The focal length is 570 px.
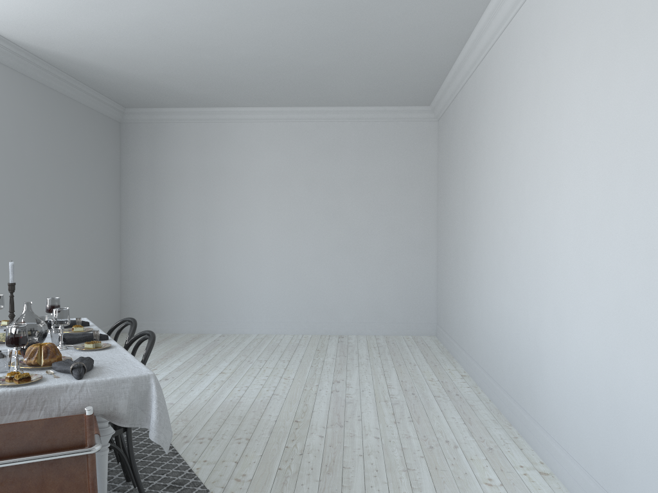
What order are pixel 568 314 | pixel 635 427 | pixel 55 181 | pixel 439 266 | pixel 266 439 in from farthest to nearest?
pixel 439 266 > pixel 55 181 > pixel 266 439 > pixel 568 314 > pixel 635 427

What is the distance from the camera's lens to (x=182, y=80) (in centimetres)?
693

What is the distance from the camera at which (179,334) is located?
8476 millimetres

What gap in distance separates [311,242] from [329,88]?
2.31m

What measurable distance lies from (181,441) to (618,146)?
3.29 meters

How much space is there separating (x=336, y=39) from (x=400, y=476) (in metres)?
3.98

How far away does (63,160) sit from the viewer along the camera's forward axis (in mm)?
6889

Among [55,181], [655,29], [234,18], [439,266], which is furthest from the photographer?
[439,266]

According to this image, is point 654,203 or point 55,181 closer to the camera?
point 654,203

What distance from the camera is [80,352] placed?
289 centimetres

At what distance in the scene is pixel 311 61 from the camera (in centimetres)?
617

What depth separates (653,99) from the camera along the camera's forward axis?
2.38m

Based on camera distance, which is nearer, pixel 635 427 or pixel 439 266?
pixel 635 427

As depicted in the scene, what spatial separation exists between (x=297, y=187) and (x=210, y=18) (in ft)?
12.1

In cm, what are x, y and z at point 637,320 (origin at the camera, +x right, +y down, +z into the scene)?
(136, 32, 251)

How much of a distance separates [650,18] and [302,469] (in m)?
3.00

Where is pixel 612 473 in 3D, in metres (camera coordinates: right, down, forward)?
(1.37, 1.09, 2.74)

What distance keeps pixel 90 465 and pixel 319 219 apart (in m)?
6.58

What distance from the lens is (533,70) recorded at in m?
3.98

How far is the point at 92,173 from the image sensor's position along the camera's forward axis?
764 centimetres

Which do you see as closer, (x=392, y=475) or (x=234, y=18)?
(x=392, y=475)

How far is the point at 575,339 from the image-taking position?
126 inches

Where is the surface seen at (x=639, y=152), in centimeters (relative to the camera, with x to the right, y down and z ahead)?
(136, -41, 250)
